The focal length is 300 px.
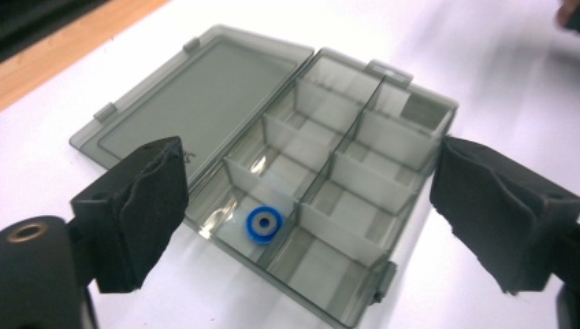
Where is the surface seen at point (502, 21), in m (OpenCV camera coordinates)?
(0.275, -0.186, 0.381)

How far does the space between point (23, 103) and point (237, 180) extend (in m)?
0.241

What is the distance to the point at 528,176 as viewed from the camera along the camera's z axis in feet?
0.228

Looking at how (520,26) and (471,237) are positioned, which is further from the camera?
(520,26)

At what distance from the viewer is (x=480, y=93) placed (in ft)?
1.019

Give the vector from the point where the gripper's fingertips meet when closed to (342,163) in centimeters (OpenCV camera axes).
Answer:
(3.5, 0.4, 11.6)

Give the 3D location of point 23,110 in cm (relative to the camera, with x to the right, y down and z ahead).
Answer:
(-25.9, -5.3, 28.7)

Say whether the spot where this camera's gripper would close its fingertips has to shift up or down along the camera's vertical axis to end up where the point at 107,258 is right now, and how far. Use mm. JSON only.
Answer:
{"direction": "down", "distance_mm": 26}

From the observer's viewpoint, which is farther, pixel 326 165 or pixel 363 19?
pixel 363 19

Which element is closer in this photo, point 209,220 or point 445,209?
point 445,209

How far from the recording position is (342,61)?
27.9 cm

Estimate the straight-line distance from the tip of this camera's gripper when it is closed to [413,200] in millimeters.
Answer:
125

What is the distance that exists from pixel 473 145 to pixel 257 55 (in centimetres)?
28.2

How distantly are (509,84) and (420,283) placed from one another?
249 millimetres

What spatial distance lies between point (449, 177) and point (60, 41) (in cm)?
45.7

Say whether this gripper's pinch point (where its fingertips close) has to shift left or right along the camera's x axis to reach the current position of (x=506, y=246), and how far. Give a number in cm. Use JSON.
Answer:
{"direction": "right", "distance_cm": 4.6}

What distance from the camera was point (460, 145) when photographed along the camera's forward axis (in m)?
0.085

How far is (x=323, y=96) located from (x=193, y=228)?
0.148m

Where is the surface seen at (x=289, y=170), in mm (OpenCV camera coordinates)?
(-1, 5, 257)

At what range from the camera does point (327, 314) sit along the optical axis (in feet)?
0.623

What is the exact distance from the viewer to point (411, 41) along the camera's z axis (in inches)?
13.98

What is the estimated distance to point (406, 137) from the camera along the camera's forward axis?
235 mm

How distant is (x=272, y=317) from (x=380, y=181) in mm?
119

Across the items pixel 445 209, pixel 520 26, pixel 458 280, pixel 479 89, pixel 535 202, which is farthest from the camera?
pixel 520 26

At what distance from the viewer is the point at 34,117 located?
11.14 inches

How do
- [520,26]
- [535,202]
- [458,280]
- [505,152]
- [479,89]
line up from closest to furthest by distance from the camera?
[535,202] → [458,280] → [505,152] → [479,89] → [520,26]

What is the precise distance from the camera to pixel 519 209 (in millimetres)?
65
